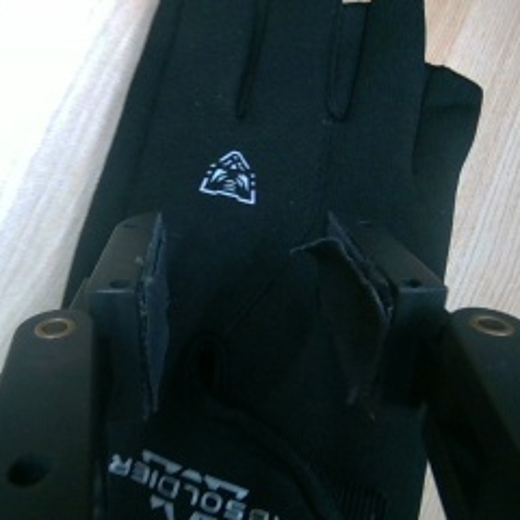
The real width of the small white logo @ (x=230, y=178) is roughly 1.2 cm.
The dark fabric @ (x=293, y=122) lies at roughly 12.5 cm from the camera.
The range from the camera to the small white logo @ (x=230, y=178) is 11.6 cm.
